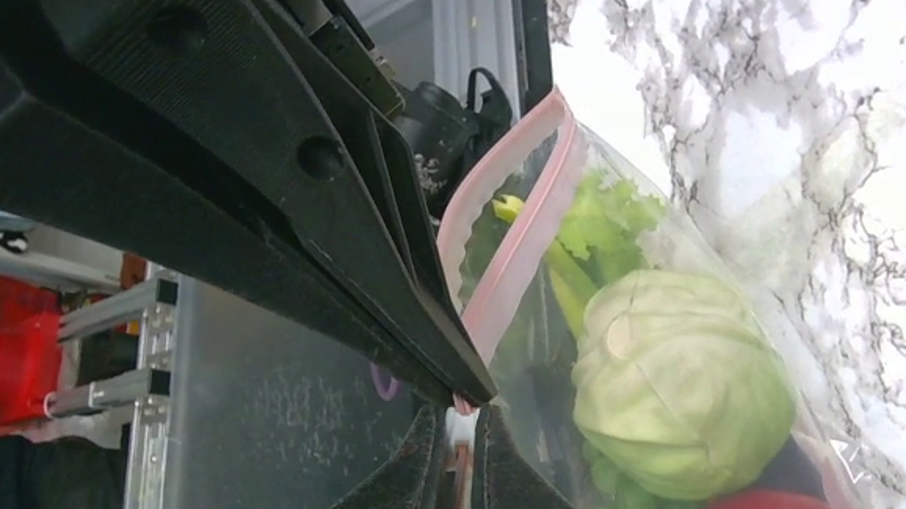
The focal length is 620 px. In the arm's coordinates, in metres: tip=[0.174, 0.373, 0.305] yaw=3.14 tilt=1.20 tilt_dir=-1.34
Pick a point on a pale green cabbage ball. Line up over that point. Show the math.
Pale green cabbage ball: pixel (685, 401)
Going straight down, the gripper lands at: (623, 445)
Error right in the picture ~ 0.025 m
Error up in the picture ~ 0.015 m
Picture right, in the arm's axes = (cos(yaw), sin(yaw)) = (cos(3.14), sin(3.14)) = (-1.000, 0.002)
Picture up, in the arm's axes = (-sin(yaw), cos(yaw)) = (-0.002, -1.000)
Move = error right * picture right + error up * picture up = 0.025 * (-1.000, 0.002) + 0.015 * (-0.002, -1.000) = (-0.025, -0.015) m
Target = tip + move = (0.174, 0.373) + (-0.025, -0.015) = (0.149, 0.358) m
Distance to move = sqrt((-0.025)**2 + (-0.015)**2) = 0.029 m
Lined up already (within 0.02 m)? 0.029 >= 0.02, so no
